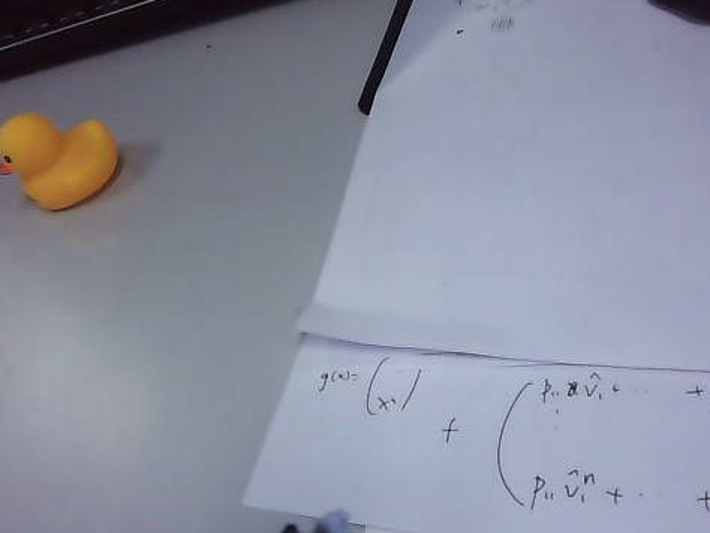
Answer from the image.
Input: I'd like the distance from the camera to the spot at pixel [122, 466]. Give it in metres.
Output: 0.229
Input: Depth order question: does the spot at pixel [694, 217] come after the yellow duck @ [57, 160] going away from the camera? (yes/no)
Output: No
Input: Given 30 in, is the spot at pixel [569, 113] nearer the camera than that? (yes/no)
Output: Yes
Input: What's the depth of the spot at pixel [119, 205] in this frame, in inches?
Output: 13.0
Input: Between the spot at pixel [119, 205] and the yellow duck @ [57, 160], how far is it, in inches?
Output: 1.3
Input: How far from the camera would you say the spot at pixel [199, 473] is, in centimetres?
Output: 22.1
